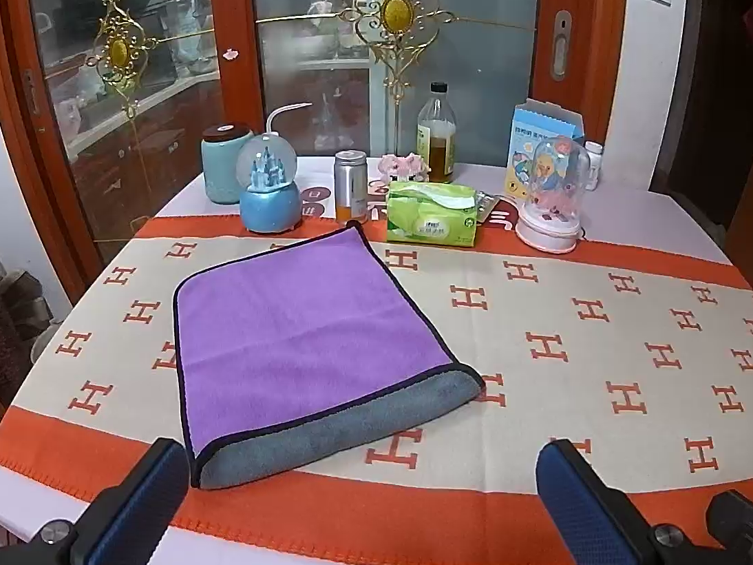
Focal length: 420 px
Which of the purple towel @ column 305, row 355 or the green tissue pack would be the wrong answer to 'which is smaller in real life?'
the purple towel

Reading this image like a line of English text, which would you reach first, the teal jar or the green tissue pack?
the teal jar

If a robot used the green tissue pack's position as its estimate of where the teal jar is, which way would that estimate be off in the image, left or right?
right

